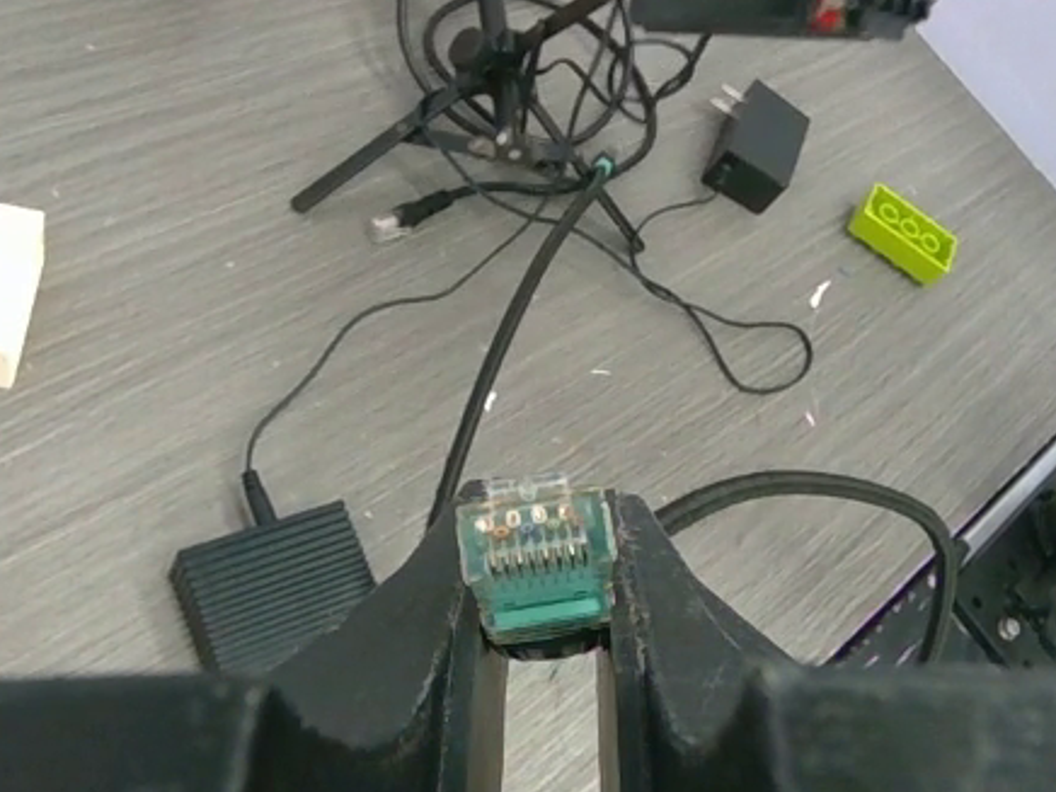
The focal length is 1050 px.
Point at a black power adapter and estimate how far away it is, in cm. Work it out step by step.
Position in the image: (759, 141)
Edge pixels: (723, 130), (795, 166)
Span in the image = √((795 - 723)² + (166 - 130)²) = 80 px
Real span ≈ 4.8 cm
Distance from the camera = focal length · real span / span in the image = 1050 · 4.8 / 80 = 63.0 cm
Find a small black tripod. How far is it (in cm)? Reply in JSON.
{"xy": [497, 54], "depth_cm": 50.8}
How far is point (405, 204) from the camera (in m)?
0.510
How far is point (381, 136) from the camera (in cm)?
51.8
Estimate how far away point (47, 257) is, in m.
0.433
